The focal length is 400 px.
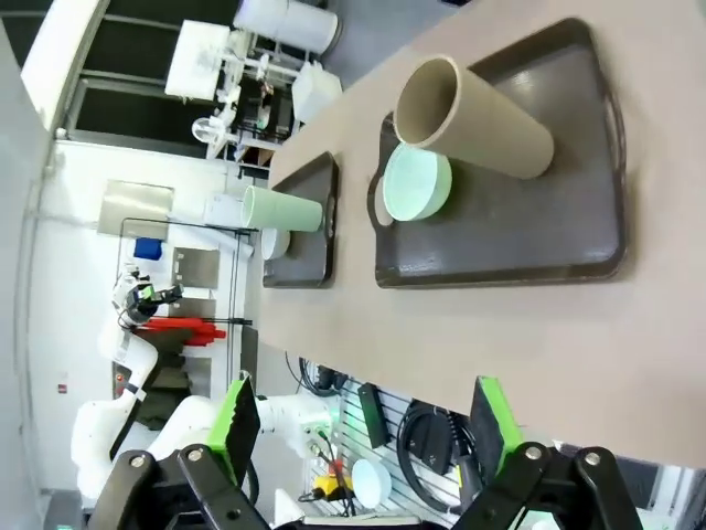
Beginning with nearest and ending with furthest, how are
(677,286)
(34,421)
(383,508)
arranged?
(677,286) < (383,508) < (34,421)

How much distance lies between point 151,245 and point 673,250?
4206mm

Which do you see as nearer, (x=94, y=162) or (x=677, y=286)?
(x=677, y=286)

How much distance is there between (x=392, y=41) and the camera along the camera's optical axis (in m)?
2.230

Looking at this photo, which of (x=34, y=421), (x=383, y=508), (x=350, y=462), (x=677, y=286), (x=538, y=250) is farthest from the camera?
(x=34, y=421)

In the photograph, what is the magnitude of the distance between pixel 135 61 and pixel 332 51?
2.351 meters

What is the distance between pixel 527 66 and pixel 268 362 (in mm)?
3595

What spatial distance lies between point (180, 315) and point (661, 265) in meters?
4.263

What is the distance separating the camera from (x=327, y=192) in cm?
81.8

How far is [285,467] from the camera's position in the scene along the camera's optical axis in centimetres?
315.6

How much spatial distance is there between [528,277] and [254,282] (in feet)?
13.427

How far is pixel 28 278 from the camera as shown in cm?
310.4

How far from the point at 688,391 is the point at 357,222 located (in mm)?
582

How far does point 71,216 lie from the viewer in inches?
131.83

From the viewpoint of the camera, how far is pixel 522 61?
40.6 cm

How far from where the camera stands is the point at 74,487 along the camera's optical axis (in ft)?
10.778

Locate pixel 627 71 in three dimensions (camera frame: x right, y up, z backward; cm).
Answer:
(26.8, 20.2, -29.7)

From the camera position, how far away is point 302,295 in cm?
89.9

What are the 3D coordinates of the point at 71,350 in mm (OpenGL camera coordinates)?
(-3007, -796, -3387)

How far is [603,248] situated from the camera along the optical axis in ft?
1.070

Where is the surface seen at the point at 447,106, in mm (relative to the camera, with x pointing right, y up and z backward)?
(88, 166, -367)

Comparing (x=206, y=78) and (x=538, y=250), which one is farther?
(x=206, y=78)

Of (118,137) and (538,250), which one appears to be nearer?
(538,250)
